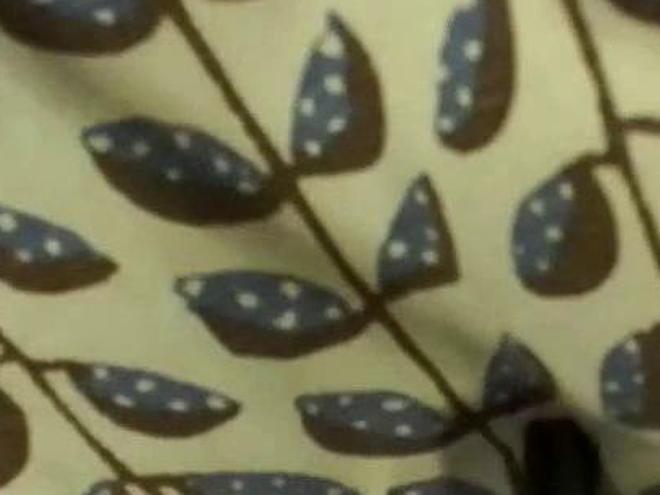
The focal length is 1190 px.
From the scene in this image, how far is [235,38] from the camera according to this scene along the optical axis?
0.458 ft

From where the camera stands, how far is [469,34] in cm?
12.9

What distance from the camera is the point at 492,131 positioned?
0.433 ft

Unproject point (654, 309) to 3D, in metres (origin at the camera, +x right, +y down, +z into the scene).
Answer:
(0.037, 0.007, 0.132)

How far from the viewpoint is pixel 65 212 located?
155 millimetres

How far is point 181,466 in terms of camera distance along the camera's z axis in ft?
0.554

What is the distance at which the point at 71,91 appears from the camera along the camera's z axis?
0.148m

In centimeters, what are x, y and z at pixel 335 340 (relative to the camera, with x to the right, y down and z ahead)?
(0.1, 1.2, 15.4)

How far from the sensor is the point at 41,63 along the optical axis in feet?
0.482

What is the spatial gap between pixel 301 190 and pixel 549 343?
0.035 m

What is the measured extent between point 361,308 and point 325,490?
0.094 ft

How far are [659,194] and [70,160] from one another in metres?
0.071

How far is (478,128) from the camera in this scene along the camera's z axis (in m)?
0.133

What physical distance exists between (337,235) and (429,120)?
0.81 inches

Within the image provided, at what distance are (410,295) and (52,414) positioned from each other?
0.182 ft

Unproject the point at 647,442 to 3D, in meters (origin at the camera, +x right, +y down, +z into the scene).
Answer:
(0.038, 0.023, 0.138)

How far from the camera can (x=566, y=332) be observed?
13.8 centimetres
